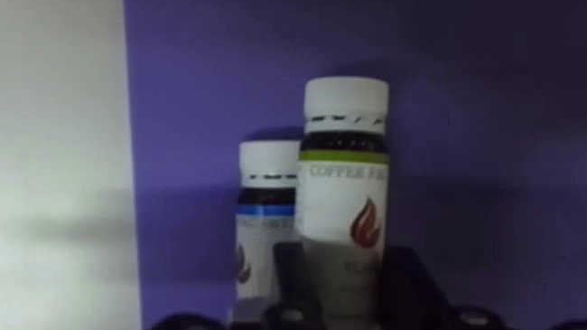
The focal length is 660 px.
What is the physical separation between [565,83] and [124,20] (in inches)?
5.97

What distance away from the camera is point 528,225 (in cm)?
24.1

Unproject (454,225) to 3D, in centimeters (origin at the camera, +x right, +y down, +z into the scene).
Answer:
(5.5, 2.1, 23.4)

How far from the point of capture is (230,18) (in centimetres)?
21.3

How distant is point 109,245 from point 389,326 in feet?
0.30

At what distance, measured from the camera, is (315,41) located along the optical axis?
0.22m

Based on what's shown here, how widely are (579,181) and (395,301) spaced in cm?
12.0

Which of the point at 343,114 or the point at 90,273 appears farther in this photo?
the point at 90,273

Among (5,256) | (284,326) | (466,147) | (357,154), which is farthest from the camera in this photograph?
(466,147)

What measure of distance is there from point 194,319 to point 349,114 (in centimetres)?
7.5

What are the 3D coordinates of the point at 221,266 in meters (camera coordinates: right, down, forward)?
(-0.023, 0.033, 0.213)

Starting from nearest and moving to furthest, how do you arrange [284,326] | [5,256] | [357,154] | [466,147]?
[284,326] → [357,154] → [5,256] → [466,147]

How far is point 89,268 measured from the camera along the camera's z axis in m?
0.20

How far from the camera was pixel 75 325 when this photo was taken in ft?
0.66

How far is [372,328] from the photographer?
0.555ft

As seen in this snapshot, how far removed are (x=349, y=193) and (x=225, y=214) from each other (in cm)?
5.9

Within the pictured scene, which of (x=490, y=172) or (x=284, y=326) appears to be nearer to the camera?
(x=284, y=326)

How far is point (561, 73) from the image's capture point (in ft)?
0.80

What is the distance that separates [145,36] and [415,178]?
0.10 m

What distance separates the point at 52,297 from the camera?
20.0cm

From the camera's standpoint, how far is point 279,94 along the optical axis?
217mm

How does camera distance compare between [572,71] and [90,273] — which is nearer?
[90,273]

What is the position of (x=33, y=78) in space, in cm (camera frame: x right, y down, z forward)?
(-7.9, -2.7, 19.8)
